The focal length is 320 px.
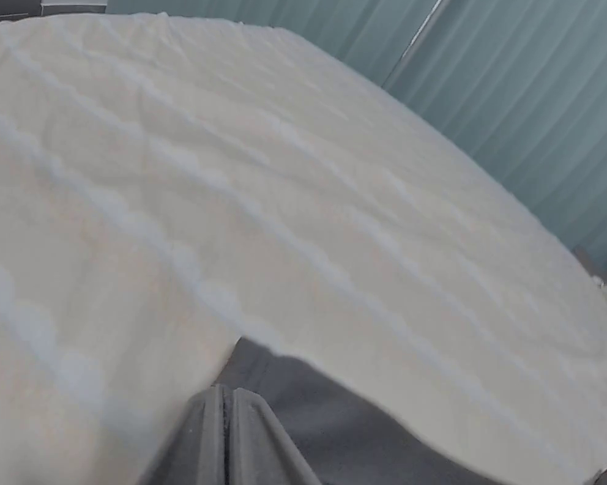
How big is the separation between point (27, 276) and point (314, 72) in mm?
741

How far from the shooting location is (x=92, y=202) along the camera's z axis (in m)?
0.152

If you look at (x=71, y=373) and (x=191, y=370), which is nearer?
(x=71, y=373)

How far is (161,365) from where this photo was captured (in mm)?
123

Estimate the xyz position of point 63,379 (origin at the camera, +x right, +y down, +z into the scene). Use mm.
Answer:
(-90, 55, 95)

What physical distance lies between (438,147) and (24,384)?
0.942m

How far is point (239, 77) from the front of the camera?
1.396ft

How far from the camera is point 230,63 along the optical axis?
0.465m

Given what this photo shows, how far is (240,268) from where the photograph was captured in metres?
0.184

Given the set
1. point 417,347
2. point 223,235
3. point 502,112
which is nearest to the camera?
point 223,235

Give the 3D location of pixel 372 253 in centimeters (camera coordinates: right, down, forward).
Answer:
(5.9, 0.9, 27.2)

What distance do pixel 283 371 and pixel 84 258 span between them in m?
0.113

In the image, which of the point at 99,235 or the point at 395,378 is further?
the point at 395,378

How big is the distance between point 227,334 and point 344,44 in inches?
59.62

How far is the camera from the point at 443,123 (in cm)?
136.5

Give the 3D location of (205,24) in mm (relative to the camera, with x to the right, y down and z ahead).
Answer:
(-180, -449, 545)

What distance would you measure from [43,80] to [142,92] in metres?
0.096

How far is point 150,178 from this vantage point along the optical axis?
0.621ft

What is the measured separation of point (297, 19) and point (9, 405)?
5.457ft

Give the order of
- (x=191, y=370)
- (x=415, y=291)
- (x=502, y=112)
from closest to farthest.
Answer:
1. (x=191, y=370)
2. (x=415, y=291)
3. (x=502, y=112)

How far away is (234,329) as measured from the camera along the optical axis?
158 millimetres

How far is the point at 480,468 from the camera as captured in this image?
190mm

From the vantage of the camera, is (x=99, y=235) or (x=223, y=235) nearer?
(x=99, y=235)
